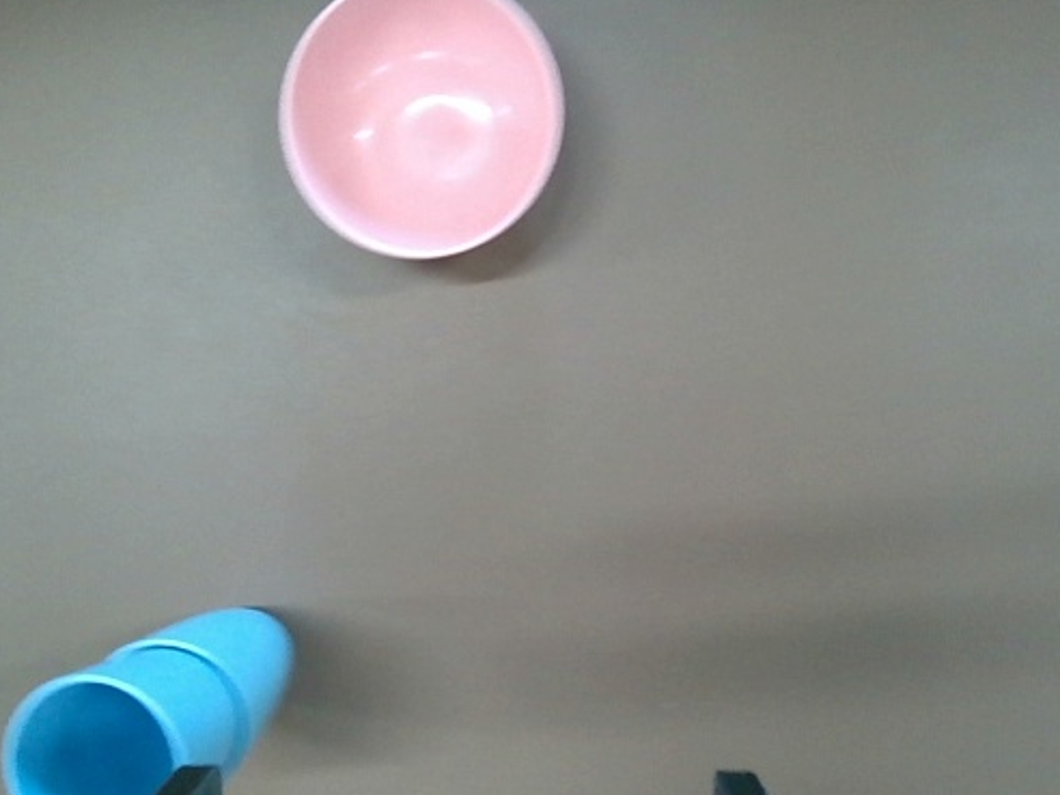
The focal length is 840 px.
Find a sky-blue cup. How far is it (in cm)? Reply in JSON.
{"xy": [188, 694], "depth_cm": 36.0}
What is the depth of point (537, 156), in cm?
40.9
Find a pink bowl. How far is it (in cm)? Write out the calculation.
Position in the image: (423, 95)
Endpoints: (281, 113), (563, 113)
Size in the image = 563 − 281 = 282 px
Actual size ≈ 13.8 cm
Distance from the camera = focal length × actual size / size in the image = 840 × 13.8 / 282 = 41.1 cm
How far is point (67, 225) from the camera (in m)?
0.47
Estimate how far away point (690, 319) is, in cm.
46.3
